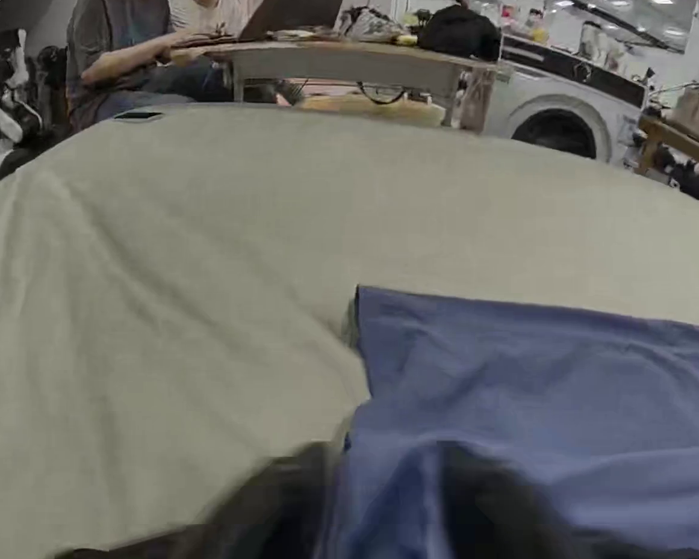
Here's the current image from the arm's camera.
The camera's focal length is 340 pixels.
> Work out how much farther the point at 311,175 lies from the camera than the point at 330,306 does. Give it in m.
0.182 metres
> Which sits further from the lens, the point at 173,508 or the point at 527,47?
the point at 527,47
> How far back from the lens is the point at 247,68 (m)?
1.014 metres
> What is the distance between the camera and the point at 370,392 (m)?
0.185 metres
> Determine the distance from the point at 330,306 to the point at 311,175. Give it in m.
0.240 metres
